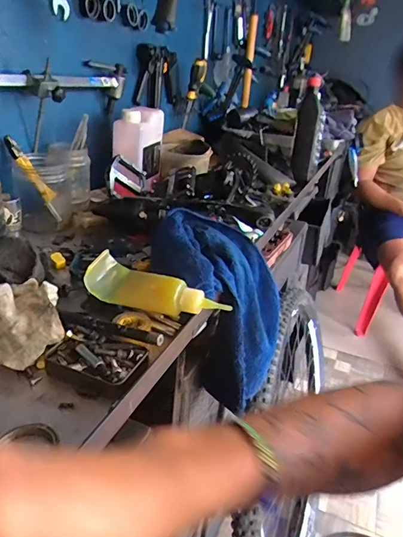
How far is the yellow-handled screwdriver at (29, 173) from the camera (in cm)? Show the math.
Edge pixels: (5, 135), (61, 218)
Actual size across the view ≈ 16.6 cm
Size in pixels = √((61 − 5)² + (218 − 135)²) = 100 px
Focal length ≈ 420 px
Distance from the camera = focal length × actual size ÷ size in pixels = 420 × 16.6 ÷ 100 = 69.7 cm
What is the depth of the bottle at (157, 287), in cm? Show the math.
Edge pixels: (97, 256), (229, 311)
Actual size across the view ≈ 16.1 cm
Size in pixels = √((229 − 97)² + (311 − 256)²) = 143 px
Distance from the camera = focal length × actual size ÷ size in pixels = 420 × 16.1 ÷ 143 = 47.3 cm
